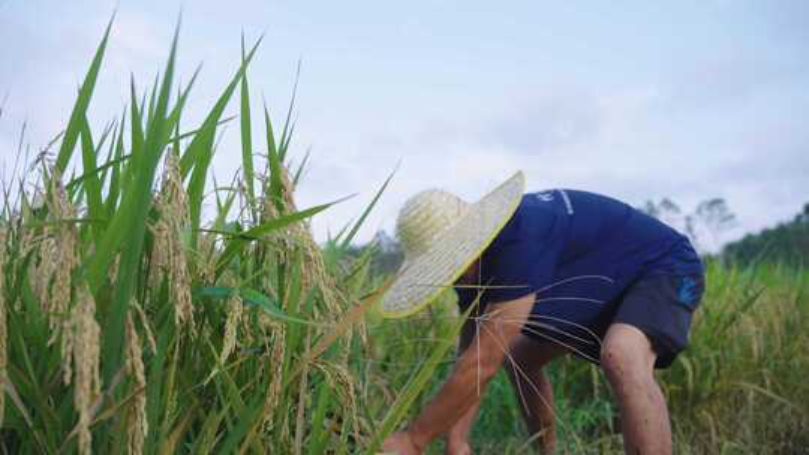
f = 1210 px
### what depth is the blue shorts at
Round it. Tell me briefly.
About 2.6 m.

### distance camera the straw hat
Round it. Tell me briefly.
Looks like 2.5 m.

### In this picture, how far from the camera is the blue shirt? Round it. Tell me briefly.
Roughly 2.7 m.

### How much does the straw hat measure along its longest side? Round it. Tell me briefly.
0.4 m.

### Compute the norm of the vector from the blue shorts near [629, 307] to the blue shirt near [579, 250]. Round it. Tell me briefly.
I get 0.2 m.

